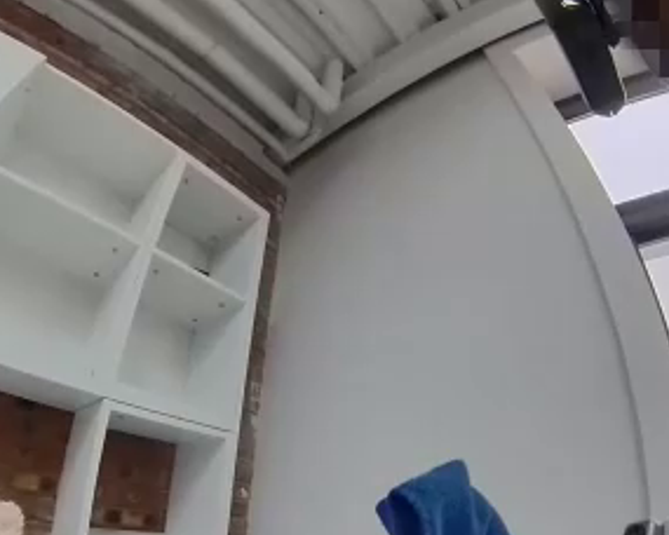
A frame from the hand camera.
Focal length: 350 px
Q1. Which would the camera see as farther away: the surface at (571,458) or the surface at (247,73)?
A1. the surface at (247,73)

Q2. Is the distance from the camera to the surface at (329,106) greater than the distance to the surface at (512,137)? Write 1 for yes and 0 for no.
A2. 1

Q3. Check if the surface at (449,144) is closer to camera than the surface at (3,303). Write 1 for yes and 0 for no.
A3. 0

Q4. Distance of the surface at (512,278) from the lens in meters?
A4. about 0.857 m

